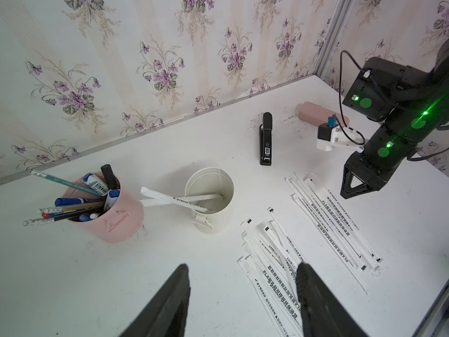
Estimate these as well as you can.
Query: how much further does the gripper need to advance to be level with the pink pen cup
Measure in mm. Digits only.
Result: 199
Query: Do we move right or left to line up with the pink pen cup?
Result: left
